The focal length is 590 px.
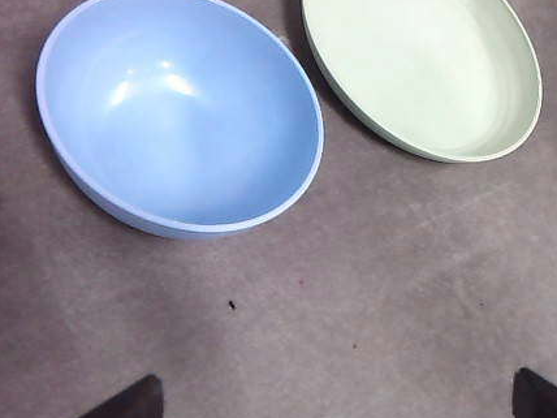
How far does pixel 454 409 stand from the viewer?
0.336 metres

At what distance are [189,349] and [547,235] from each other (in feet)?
0.912

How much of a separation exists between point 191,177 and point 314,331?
0.109 m

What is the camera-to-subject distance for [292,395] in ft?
1.008

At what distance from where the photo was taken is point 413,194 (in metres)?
0.393

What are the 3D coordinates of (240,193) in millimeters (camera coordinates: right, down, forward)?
(-21, -8, 329)

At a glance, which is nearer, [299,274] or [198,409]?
[198,409]

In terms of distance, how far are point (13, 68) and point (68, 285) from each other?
12.3cm

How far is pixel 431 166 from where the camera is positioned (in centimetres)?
41.1

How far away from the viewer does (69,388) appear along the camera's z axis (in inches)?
10.83

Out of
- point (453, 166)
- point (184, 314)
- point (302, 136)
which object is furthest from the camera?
point (453, 166)

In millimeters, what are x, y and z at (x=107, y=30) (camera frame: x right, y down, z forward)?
(-84, -88, 313)

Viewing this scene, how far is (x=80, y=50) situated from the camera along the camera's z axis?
30.2cm

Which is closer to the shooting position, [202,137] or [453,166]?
[202,137]

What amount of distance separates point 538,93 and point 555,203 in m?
0.087

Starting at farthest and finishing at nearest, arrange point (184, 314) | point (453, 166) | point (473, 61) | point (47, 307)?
point (473, 61) → point (453, 166) → point (184, 314) → point (47, 307)

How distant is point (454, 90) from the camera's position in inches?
17.55

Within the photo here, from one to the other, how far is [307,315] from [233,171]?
9.2 cm

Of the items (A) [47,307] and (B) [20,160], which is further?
(B) [20,160]

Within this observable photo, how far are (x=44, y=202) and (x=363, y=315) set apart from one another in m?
0.180

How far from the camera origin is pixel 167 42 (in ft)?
1.108

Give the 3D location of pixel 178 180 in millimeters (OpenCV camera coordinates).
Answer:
(-54, -15, 330)

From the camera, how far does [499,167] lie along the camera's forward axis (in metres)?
0.434
